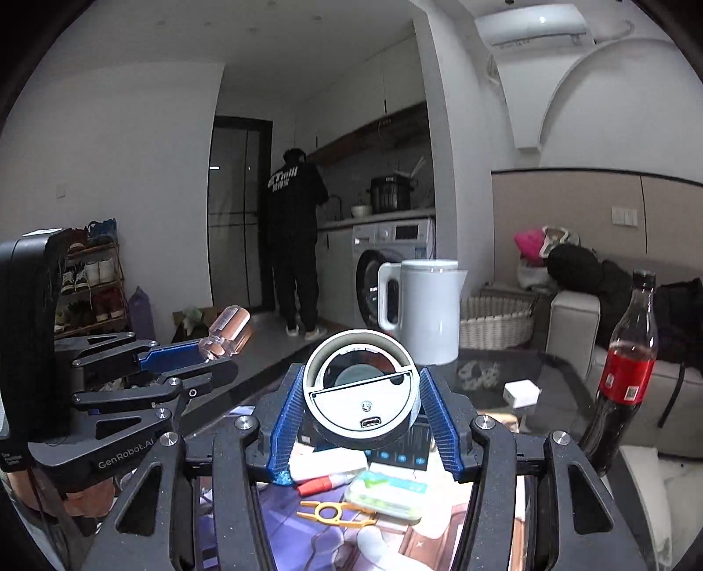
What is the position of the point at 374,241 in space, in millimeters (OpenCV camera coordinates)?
(63, -377, 1593)

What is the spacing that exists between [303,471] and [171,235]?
6.050 feet

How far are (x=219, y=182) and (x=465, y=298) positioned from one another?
2.391 metres

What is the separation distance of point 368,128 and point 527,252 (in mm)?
1496

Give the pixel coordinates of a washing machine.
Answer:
(391, 259)

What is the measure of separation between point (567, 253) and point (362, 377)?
1169 millimetres

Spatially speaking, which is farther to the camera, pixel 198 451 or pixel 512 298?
pixel 512 298

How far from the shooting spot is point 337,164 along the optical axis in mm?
2605

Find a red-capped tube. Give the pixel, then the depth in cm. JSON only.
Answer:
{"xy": [325, 483], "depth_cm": 24.1}

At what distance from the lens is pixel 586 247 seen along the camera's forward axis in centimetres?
113.7

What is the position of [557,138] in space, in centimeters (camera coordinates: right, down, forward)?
(121.1, -104.0, 111.5)

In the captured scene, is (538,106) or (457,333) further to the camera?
(538,106)

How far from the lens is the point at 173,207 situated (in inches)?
55.84

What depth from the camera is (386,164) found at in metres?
2.125

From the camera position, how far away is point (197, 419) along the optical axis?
35.7cm

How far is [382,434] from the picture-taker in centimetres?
9.6

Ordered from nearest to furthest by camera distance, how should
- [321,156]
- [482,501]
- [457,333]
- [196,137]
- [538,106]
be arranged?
[482,501] < [457,333] < [538,106] < [196,137] < [321,156]

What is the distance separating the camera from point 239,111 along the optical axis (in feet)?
6.739

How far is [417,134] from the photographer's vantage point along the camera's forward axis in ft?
5.788

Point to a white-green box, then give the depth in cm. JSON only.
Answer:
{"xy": [387, 492], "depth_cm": 21.9}
